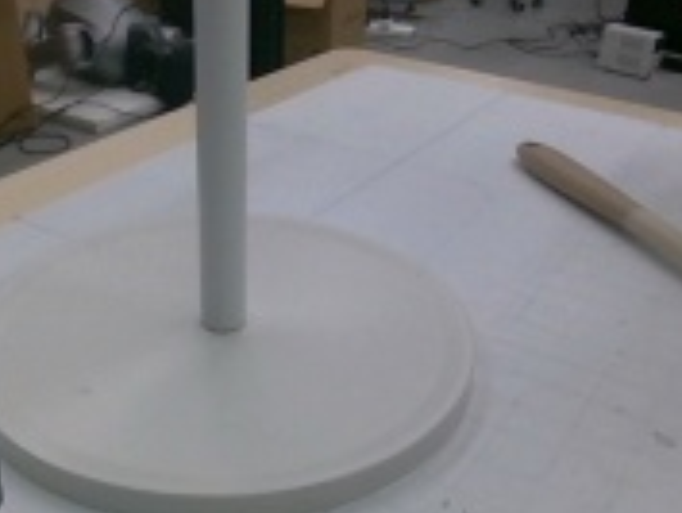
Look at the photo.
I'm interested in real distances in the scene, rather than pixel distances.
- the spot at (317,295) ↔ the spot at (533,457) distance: 12 centimetres
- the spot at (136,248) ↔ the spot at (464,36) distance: 332 centimetres
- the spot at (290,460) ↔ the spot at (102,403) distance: 7 centimetres
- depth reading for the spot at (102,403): 29 centimetres
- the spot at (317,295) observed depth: 38 centimetres
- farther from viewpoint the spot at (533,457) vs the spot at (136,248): the spot at (136,248)
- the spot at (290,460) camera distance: 28 centimetres
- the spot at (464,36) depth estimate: 354 centimetres
